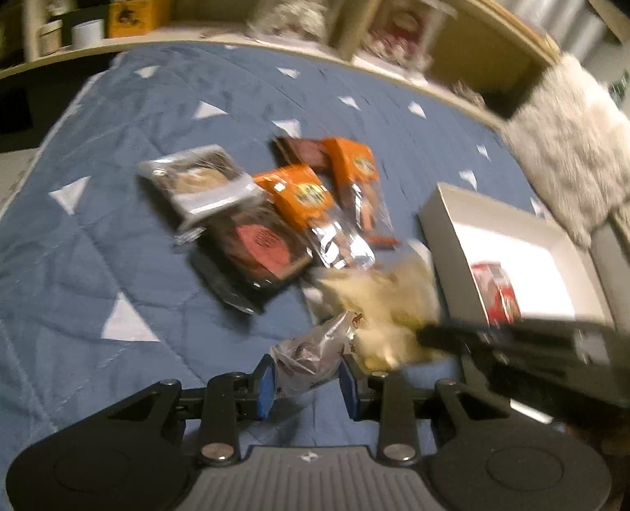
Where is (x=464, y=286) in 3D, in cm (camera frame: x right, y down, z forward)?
(14.4, 2.7, 27.1)

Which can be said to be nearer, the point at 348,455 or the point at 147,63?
the point at 348,455

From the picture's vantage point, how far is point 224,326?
207mm

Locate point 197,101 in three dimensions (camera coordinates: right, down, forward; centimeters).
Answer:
(-14.4, -19.8, 33.4)

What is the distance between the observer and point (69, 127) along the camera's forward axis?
0.846 feet

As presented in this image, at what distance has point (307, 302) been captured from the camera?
0.24 metres

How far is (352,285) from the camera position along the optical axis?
0.730ft

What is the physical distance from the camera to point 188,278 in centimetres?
21.5

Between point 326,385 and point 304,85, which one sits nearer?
point 326,385

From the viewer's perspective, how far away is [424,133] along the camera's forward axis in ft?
1.58

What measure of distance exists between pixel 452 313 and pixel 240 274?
21.2 cm

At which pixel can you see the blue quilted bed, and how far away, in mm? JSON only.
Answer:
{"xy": [83, 257], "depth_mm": 188}

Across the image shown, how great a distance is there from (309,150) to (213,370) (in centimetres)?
25.1

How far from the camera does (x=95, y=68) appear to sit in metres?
0.44

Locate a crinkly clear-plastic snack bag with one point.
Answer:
(309,356)

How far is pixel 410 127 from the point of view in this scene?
47.8 cm

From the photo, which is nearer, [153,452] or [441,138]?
[153,452]

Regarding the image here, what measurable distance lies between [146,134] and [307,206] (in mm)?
194

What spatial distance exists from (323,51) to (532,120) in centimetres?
50.3
